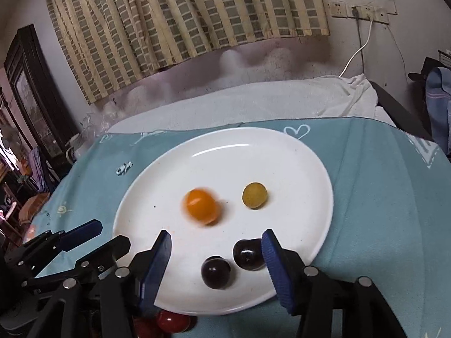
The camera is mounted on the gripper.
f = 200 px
<question>What's the range from the camera to the dark plum at (247, 254) (centimetres)? No need to be exact. Leave out the unit.</question>
<answer>15</answer>
<question>Is the breadth of the orange at (201, 205) smaller than 6 cm? Return a boolean.</question>
<answer>True</answer>
<question>From the camera's point of view, is the small red tomato at (171, 323) or the white plate farther away?</question>
<answer>white plate</answer>
